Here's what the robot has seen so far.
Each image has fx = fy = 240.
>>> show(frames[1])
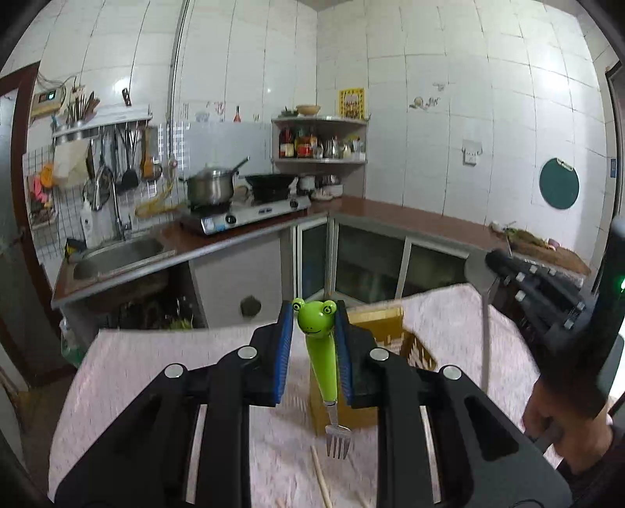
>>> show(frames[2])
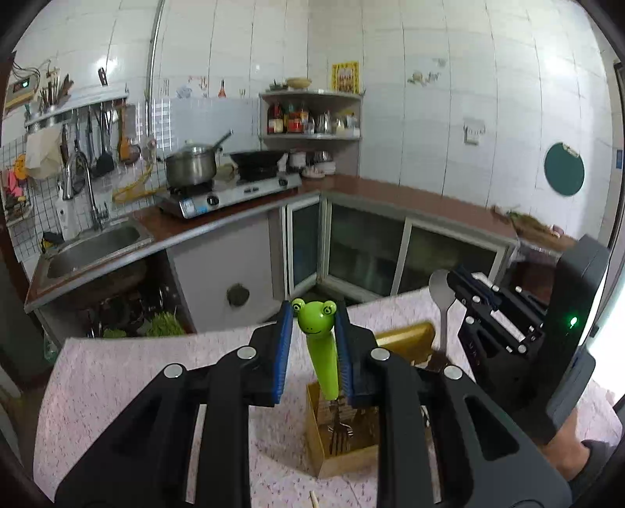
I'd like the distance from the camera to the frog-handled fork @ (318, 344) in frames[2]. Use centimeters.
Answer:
12.5 cm.
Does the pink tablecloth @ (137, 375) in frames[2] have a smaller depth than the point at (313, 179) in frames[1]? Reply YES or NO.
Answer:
YES.
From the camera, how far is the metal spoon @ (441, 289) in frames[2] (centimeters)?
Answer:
22.1 cm.
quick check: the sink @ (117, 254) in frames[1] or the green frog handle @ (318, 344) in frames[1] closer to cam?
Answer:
The green frog handle.
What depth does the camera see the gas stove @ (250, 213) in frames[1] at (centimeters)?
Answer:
113.3 cm.
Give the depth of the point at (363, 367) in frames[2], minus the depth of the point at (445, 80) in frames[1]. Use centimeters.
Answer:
-111.0 cm.
